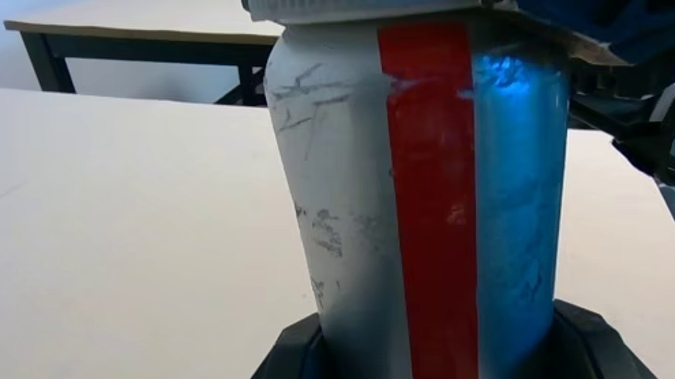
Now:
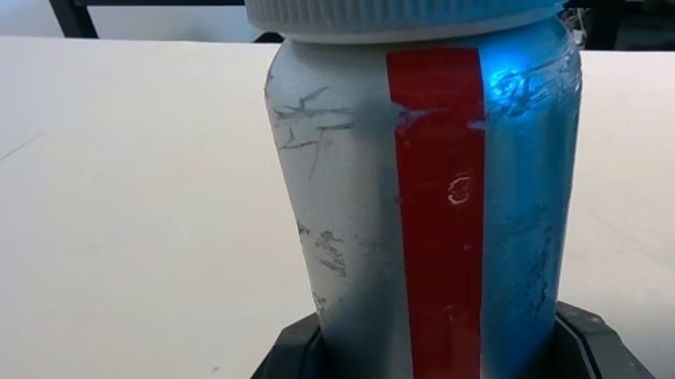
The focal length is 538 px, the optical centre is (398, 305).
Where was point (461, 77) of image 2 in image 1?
moved
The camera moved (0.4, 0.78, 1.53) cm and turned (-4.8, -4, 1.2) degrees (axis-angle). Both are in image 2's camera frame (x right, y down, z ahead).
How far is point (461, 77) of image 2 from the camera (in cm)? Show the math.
In image 1: it moved, so can't triangulate
Depth ~ 6.7 cm
